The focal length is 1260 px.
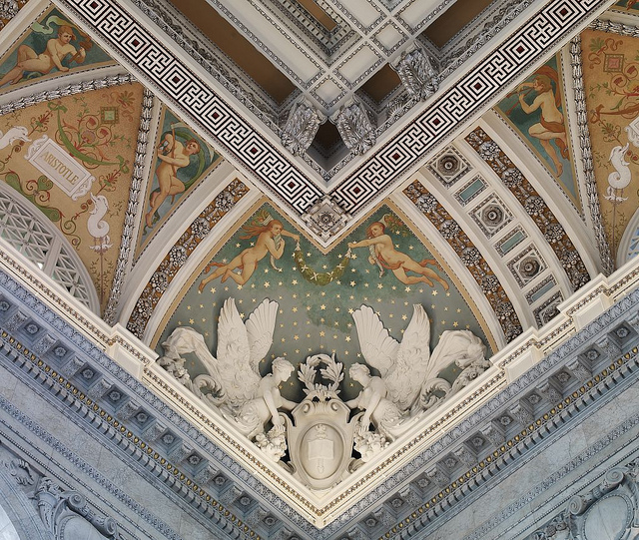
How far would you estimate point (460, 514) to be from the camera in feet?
44.4

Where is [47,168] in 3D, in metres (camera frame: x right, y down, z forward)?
(-3.26, -1.22, 15.13)

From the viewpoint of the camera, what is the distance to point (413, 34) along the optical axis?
14461 mm

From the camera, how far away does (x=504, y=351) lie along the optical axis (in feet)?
48.2

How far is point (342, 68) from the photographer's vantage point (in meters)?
14.8

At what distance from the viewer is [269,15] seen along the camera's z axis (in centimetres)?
1457

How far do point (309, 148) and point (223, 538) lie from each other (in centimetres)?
476

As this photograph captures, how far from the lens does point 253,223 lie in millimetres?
15992

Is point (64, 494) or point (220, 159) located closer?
point (64, 494)

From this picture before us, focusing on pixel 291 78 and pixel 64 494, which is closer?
pixel 64 494

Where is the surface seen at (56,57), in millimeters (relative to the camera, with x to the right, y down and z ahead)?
(-3087, -2495, 14828)

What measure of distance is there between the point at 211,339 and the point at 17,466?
4026mm

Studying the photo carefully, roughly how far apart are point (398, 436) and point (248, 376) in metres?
2.06

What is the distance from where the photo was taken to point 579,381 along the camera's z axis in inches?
515

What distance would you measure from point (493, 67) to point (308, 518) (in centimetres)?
560

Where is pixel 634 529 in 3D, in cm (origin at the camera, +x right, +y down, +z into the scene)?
(290, 239, 1163)

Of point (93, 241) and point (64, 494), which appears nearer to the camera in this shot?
point (64, 494)

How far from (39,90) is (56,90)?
0.64 feet

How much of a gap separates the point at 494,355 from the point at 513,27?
12.4ft

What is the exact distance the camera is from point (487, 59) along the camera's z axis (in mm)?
14328

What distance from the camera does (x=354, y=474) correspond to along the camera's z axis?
49.2 feet
